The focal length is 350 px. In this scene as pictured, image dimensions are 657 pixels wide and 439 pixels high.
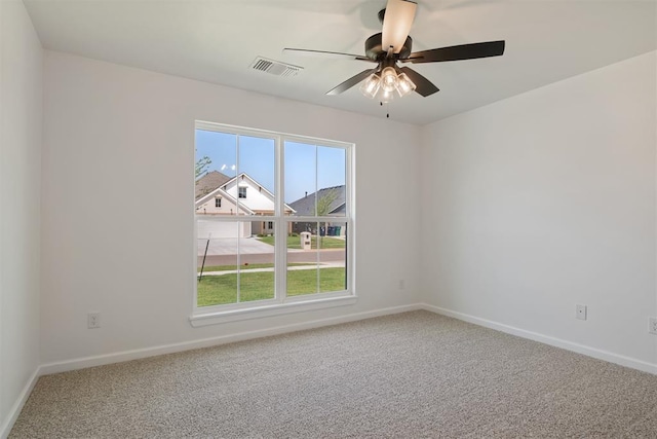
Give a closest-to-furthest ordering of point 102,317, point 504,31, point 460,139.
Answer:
point 504,31 < point 102,317 < point 460,139

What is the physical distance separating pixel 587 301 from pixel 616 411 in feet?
3.75

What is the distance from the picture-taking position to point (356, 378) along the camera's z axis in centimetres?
257

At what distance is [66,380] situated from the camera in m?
2.51

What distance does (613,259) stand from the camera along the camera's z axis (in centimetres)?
289

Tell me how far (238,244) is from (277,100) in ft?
5.07

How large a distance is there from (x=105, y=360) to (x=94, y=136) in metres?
1.80

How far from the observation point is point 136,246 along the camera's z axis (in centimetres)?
296

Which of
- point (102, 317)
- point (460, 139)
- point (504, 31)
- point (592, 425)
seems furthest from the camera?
point (460, 139)

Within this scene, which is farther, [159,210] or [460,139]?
[460,139]

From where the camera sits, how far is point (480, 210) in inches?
157

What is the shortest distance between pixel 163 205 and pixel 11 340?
4.63 ft

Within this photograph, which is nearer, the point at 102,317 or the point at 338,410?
the point at 338,410

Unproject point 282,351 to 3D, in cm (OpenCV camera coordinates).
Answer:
(-41, 117, 312)

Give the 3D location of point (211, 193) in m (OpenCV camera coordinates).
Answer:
(-1.15, -0.25, 3.45)

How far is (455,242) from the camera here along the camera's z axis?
427cm

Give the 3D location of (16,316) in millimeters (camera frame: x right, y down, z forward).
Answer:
(-1852, 573, 2076)

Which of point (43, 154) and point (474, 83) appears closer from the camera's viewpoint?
point (43, 154)

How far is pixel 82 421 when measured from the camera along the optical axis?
2.01 m

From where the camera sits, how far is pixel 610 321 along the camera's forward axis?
2.90 metres

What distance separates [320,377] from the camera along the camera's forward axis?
8.50 ft

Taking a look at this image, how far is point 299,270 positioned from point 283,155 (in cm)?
128

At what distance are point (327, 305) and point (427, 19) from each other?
9.51ft
